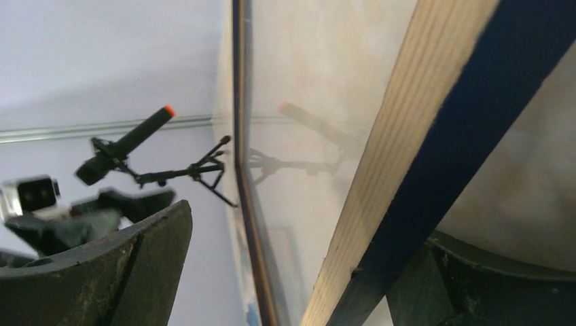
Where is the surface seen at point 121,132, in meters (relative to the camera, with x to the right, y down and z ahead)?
(-0.508, -0.100, 0.890)

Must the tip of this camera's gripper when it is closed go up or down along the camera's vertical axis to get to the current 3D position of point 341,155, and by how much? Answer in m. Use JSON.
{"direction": "up", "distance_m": 0.027}

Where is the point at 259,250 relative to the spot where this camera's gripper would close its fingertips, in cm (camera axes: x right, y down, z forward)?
(-4.0, 11.2, 30.5)

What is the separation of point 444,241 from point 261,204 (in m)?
0.336

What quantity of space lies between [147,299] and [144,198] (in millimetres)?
339

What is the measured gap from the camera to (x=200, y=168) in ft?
2.112

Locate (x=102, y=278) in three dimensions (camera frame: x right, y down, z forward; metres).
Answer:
(-0.048, 0.029, 0.074)

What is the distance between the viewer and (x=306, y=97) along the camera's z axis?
0.221m

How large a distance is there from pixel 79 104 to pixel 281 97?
0.717m

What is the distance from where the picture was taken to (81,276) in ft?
0.219

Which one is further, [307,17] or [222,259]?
[222,259]

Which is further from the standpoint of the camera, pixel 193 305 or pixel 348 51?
pixel 193 305

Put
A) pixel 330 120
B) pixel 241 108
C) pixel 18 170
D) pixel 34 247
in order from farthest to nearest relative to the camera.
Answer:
pixel 18 170 → pixel 241 108 → pixel 34 247 → pixel 330 120

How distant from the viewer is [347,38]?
15.9 centimetres

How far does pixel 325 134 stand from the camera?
199mm

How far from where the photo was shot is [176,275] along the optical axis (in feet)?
0.413

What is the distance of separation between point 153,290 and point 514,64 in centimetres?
11.8

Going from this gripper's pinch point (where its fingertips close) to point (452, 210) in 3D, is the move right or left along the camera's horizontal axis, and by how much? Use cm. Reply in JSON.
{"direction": "right", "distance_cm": 6.5}

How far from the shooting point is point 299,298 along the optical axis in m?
0.303

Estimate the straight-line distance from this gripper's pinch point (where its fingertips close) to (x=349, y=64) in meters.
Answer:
0.085

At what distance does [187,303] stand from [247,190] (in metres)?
0.545

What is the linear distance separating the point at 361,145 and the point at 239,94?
33.6 centimetres

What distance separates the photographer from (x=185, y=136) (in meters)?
0.954

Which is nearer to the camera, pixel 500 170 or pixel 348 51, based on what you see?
pixel 500 170

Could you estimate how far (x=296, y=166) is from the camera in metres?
0.262

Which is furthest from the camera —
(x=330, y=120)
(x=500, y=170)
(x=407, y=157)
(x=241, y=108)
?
(x=241, y=108)

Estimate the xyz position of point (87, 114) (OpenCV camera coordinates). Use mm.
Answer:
(-555, -140, 806)
